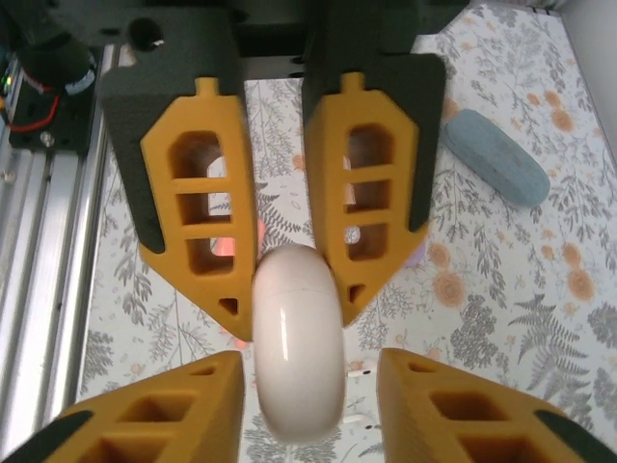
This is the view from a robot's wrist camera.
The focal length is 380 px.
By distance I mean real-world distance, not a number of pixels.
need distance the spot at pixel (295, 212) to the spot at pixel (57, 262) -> 241 mm
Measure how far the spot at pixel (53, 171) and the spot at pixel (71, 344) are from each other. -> 177 mm
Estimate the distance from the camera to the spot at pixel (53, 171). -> 385 mm
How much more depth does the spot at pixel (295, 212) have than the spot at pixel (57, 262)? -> 75 mm
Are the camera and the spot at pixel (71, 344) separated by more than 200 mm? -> yep
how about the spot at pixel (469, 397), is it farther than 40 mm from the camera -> yep
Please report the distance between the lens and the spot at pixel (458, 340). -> 425 mm
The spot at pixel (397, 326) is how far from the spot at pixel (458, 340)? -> 74 mm
